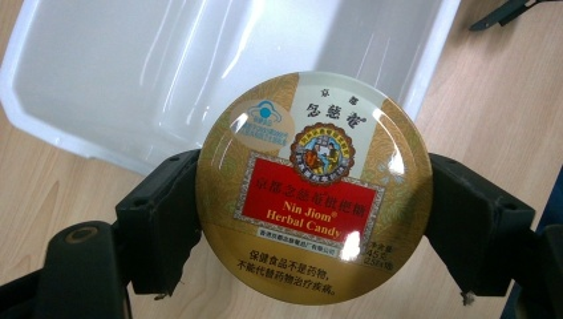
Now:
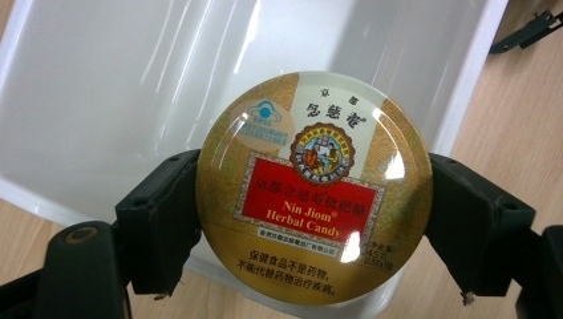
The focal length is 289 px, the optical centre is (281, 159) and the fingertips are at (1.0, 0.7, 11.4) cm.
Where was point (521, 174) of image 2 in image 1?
[502, 146]
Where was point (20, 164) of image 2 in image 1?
[40, 105]
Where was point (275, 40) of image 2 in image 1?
[270, 37]
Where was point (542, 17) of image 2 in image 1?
out of view
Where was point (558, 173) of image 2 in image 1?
[537, 144]
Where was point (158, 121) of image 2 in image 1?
[160, 100]
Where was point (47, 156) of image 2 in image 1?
[63, 104]
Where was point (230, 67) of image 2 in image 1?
[227, 59]
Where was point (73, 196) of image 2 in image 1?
[90, 137]
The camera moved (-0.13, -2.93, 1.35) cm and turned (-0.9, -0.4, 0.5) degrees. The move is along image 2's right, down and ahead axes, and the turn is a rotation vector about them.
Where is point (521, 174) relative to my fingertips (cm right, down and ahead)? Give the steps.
Same point in image 1: (502, 146)
Lens distortion: small
Corrected for the turn = (502, 146) rotated by (0.9, 0.4, -0.5) degrees = (505, 139)
Disparity in y = 139 - 174 = -35 px
Pixels from centre = 139 - 159 = -20 px
Depth = (focal length · move down - pixels from centre · move ahead) / disparity = (289 · (-2.93) - (-20) · 1.35) / (-35) = (-846.77 - (-27)) / (-35) = -819.77 / (-35) = 23.4 cm
Right of the camera ≈ 19.6 cm
Down from the camera ≈ 1.2 cm
Offset = (right, down, depth) - fingertips = (19.6, 1.2, 23.4) - (1.0, 0.7, 11.4) = (18.6, 0.5, 12.0) cm
Would the fingertips close on that exact spot? no
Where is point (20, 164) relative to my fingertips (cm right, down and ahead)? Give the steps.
Same point in image 1: (40, 105)
Lens distortion: small
Corrected for the turn = (40, 105) rotated by (0.9, 0.4, -0.5) degrees = (42, 103)
Disparity in y = 103 - 164 = -61 px
Pixels from centre = 103 - 159 = -56 px
Depth = (focal length · move down - pixels from centre · move ahead) / disparity = (289 · (-2.93) - (-56) · 1.35) / (-61) = (-846.77 - (-75.6)) / (-61) = -771.17 / (-61) = 12.6 cm
Right of the camera = (x - centre x) · depth / focal length = (20 - 281) · 12.6 / 289 = -11.4 cm
Down from the camera = (y - centre y) · depth / focal length = (164 - 159) · 12.6 / 289 = 0.2 cm
Offset = (right, down, depth) - fingertips = (-11.4, 0.2, 12.6) - (1.0, 0.7, 11.4) = (-12.4, -0.5, 1.2) cm
Would the fingertips close on that exact spot? no
